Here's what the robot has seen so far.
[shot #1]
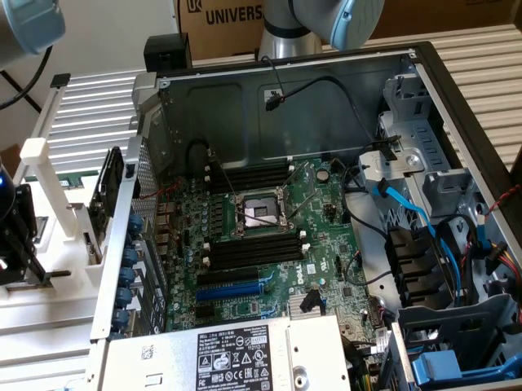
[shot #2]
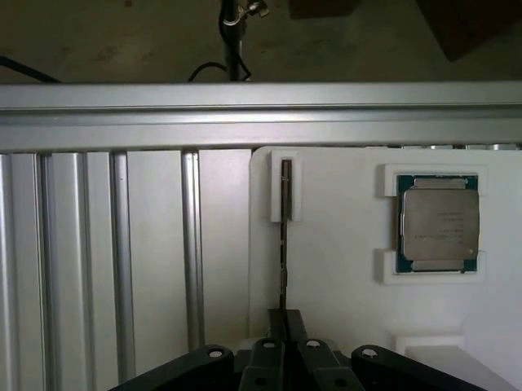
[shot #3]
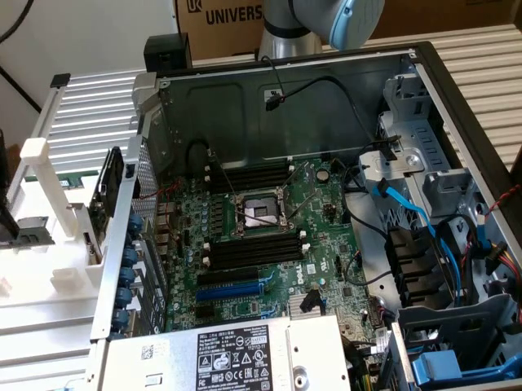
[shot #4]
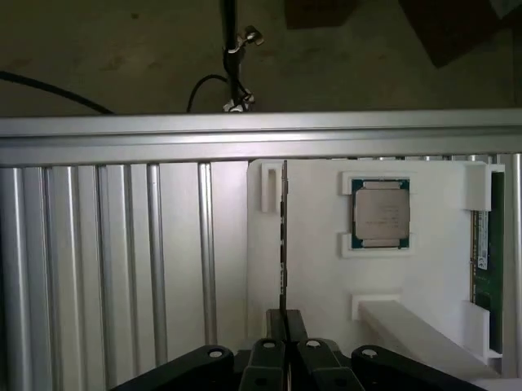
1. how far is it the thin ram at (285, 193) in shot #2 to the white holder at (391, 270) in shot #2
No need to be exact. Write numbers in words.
seven centimetres
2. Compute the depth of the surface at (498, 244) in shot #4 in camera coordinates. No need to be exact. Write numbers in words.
twenty-three centimetres
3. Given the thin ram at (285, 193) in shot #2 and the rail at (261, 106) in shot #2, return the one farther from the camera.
the rail
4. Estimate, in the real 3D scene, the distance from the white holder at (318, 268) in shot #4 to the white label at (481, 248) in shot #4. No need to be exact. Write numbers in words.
thirteen centimetres
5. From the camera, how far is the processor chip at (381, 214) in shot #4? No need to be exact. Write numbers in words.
twenty-four centimetres
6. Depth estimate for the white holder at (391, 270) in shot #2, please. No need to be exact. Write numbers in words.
seventeen centimetres
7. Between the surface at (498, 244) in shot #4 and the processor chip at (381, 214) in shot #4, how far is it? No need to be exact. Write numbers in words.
nine centimetres
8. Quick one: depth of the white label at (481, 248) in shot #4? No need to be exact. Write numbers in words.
twenty-five centimetres
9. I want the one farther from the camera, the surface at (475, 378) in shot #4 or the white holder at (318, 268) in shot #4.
the white holder at (318, 268) in shot #4
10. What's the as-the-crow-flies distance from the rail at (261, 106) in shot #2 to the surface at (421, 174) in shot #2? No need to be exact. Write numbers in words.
ten centimetres
